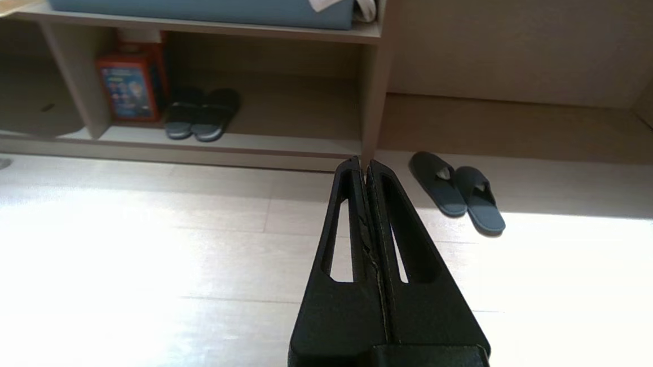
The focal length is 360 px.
[request] What is the distance between the camera and the surface at (223,47) in centimeters? Answer in a sentence.
[reply] The surface at (223,47) sits about 138.3 centimeters away.
[request] From where the camera is, is the surface at (190,279) the more distant one compared to the surface at (485,113)?
[reply] no
[request] what is distance of the surface at (264,172) to the camera
[centimeters] Answer in a sentence.
[reply] I'd say 112.7 centimeters.
[request] depth check: the surface at (11,357) vs the surface at (158,79), which is farther
Answer in a sentence.
[reply] The surface at (158,79) sits farther back.
